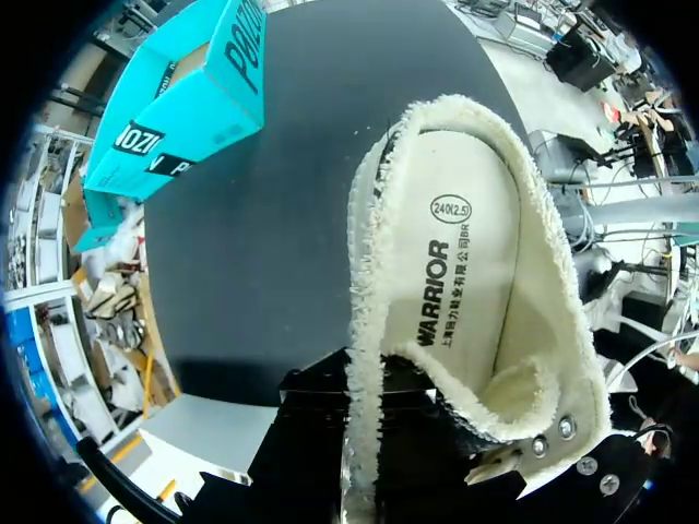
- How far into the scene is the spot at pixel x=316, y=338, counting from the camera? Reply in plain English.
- The distance from the camera to the spot at pixel x=316, y=338 is 28.3 centimeters.
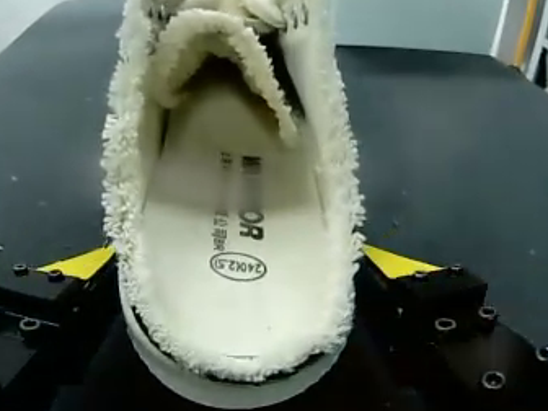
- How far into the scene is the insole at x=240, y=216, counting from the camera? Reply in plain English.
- The distance from the camera to the insole at x=240, y=216 is 11.9 centimeters.
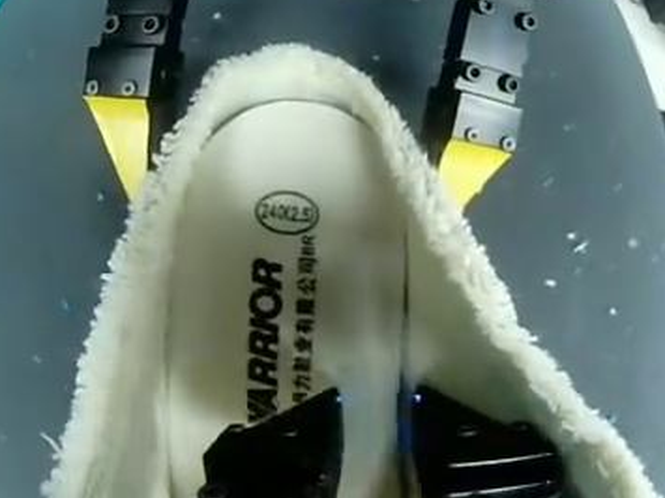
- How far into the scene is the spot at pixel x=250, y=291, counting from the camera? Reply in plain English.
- The distance from the camera to the spot at pixel x=250, y=291 is 10.6 centimeters.
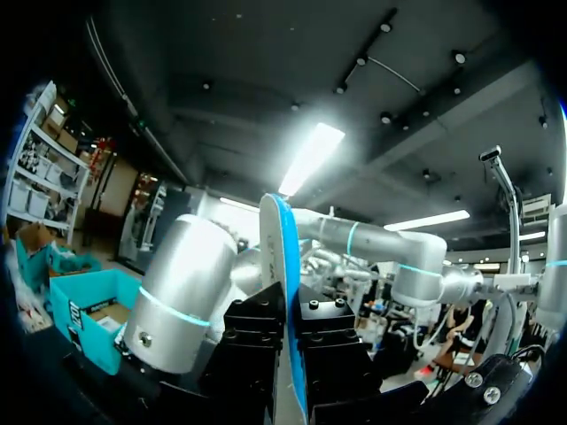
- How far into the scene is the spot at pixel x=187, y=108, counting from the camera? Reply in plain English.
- The distance from the camera to the spot at pixel x=187, y=108 is 228.8 centimeters.
